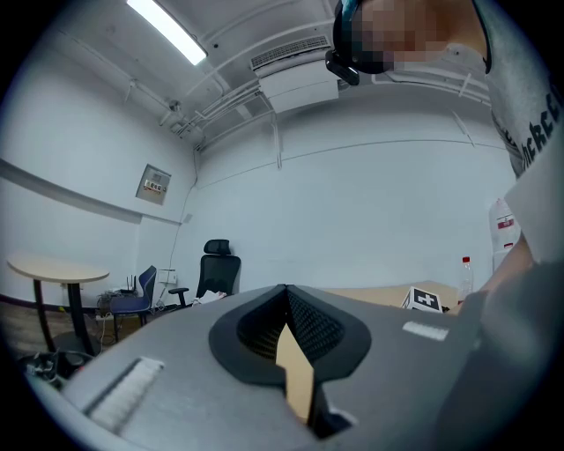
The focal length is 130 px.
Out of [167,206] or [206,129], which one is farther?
[206,129]

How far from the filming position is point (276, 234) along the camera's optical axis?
130.8 centimetres

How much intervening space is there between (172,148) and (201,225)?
147.7cm

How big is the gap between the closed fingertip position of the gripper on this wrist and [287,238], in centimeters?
115.1

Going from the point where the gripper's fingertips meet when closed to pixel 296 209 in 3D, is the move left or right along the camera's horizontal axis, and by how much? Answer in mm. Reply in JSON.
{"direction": "right", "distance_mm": 126}

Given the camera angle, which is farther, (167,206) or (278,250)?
(167,206)

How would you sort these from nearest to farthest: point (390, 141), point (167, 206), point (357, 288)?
point (357, 288) → point (390, 141) → point (167, 206)

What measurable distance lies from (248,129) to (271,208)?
5.019 ft

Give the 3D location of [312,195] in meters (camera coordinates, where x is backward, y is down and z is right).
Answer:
(-1.248, -0.257, 0.285)

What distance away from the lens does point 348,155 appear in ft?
3.866

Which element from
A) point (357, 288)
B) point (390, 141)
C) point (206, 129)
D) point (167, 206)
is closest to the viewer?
point (357, 288)

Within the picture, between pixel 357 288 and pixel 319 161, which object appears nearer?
pixel 357 288

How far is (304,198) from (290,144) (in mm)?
770

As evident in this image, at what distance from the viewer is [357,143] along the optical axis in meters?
1.164

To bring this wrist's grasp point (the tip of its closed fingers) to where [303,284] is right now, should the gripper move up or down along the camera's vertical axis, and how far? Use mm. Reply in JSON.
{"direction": "down", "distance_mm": 498}

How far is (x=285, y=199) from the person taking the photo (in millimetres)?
1351

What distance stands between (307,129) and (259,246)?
1.499 meters

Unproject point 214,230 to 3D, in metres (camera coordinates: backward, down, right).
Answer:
(-1.673, 0.117, -0.918)

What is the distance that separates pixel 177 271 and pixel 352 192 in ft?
8.748

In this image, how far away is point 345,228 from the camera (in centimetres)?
106.5

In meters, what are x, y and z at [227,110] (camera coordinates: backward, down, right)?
(-1.562, -1.673, -0.824)

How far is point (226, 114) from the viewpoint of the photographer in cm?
163.2

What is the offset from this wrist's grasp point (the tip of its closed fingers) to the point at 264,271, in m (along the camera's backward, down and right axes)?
(-1.164, 0.449, -0.187)

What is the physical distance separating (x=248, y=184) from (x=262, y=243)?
763 mm

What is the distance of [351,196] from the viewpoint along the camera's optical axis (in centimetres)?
109.8

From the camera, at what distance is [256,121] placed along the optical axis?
1.768 meters

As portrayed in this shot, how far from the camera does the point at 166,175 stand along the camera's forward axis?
5.510 feet
